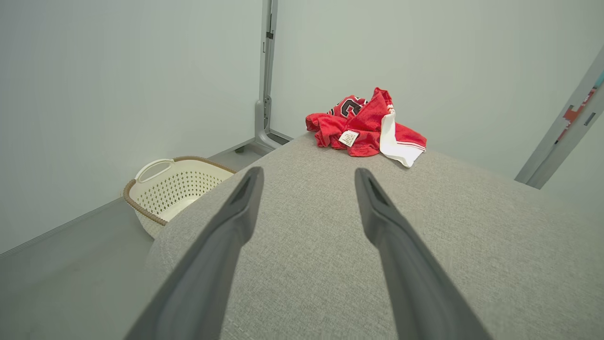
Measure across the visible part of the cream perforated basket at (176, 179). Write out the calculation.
True span ≈ 24.2 cm
Endpoints: (136, 213), (203, 158)
Span in the image = sqrt((203 - 136)^2 + (213 - 158)^2) = 87 px
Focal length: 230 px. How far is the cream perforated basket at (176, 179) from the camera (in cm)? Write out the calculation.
Depth = focal length * true span / span in the image = 230 * 24.2 / 87 = 64.0 cm
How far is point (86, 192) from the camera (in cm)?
53.1
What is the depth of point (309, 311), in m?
0.204
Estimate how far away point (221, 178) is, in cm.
71.3
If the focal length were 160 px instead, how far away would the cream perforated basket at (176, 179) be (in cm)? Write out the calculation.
Depth = focal length * true span / span in the image = 160 * 24.2 / 87 = 44.5 cm
